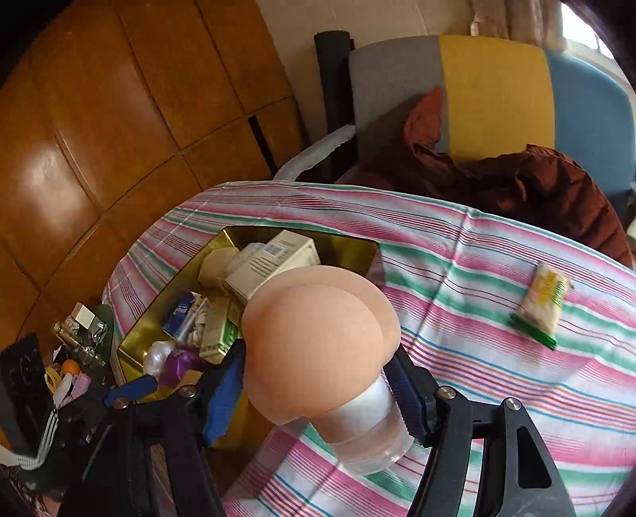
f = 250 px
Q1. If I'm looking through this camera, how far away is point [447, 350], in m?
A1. 0.194 m

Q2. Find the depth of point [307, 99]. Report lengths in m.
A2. 1.106 m

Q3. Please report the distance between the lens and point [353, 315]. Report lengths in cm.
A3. 9.3 cm

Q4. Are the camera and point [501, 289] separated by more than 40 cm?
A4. No

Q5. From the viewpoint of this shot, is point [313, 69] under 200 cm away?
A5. Yes

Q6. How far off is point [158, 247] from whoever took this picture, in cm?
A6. 57.0 cm

